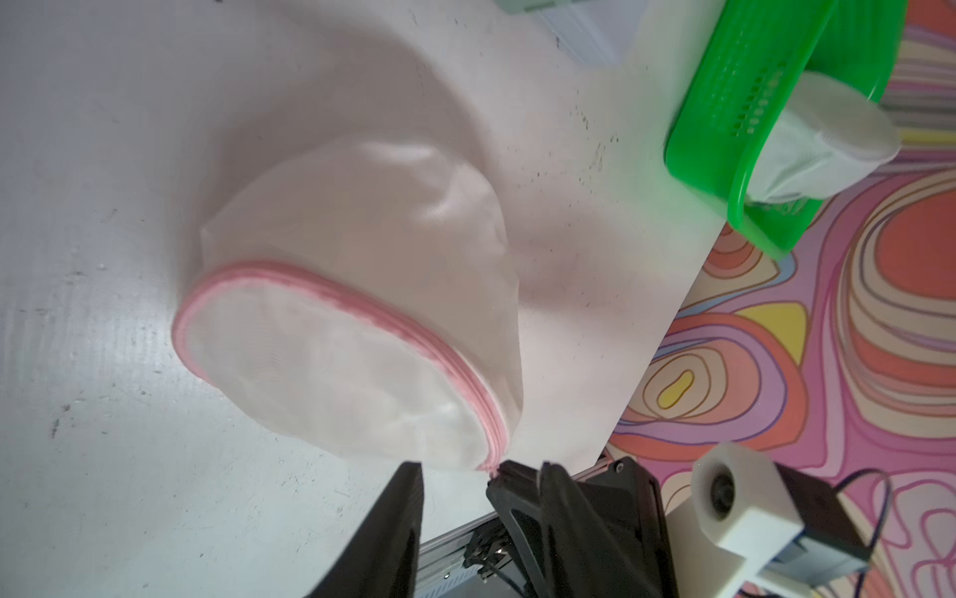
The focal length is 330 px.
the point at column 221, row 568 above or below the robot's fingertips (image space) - Below.
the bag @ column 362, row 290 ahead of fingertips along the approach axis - 4.8 cm.
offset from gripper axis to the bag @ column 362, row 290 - Left by 4.3 cm, up by 3.4 cm.
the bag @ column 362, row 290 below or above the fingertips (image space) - Above.
